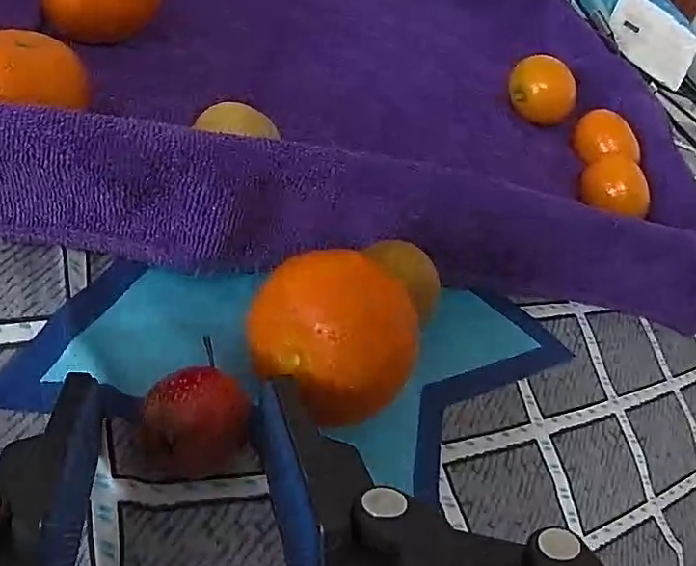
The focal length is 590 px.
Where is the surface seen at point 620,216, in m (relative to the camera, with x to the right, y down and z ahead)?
(0.095, -0.020, 0.189)

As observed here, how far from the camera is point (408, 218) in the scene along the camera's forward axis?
0.512ft

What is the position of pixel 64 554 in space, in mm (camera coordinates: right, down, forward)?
(-38, 41, 72)

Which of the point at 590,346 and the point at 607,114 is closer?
the point at 590,346

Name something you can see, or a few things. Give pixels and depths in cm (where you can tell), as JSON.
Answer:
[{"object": "small red fruit", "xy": [196, 420], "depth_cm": 11.0}, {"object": "yellowish fruit", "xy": [235, 121]}, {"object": "yellow-green fruit", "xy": [407, 274]}]

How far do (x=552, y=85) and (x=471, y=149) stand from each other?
6.4 cm

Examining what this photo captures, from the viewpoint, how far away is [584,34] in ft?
1.026

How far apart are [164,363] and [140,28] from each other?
0.395 ft

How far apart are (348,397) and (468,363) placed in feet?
0.200

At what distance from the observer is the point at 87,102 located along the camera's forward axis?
13.9 cm

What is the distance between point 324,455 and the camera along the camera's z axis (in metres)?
0.094

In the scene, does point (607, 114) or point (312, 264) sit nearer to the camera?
point (312, 264)

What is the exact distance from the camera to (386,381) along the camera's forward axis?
0.127 m

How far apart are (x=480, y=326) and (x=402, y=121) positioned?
3.33 inches

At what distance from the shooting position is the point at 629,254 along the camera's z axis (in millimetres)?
199

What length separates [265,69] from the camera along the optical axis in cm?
20.5

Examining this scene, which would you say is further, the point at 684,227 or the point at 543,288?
the point at 684,227

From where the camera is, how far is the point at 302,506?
0.277 feet
